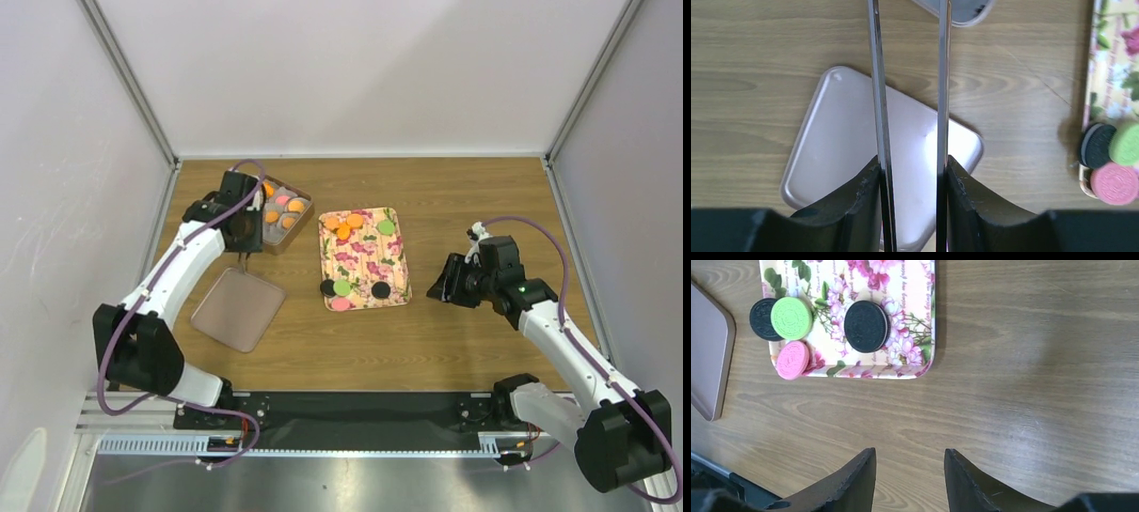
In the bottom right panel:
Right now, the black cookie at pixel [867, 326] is 14.9 centimeters from the gripper tips.
